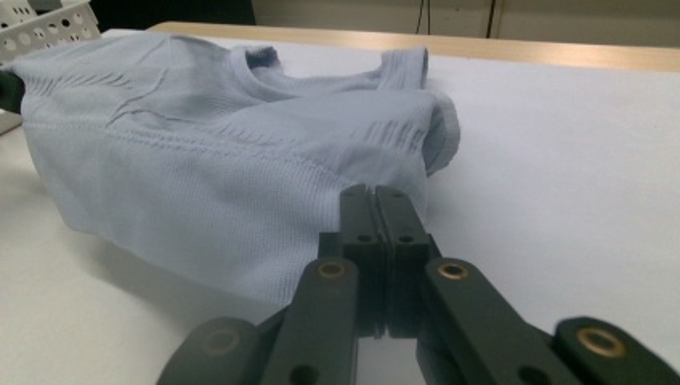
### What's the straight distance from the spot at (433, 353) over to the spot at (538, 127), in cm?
24.2 centimetres

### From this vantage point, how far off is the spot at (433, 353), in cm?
7.0 centimetres

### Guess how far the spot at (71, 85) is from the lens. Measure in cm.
18.6 centimetres

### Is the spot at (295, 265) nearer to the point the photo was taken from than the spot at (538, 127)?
Yes

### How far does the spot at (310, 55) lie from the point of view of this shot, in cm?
40.4 centimetres

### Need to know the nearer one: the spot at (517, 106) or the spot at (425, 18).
The spot at (517, 106)

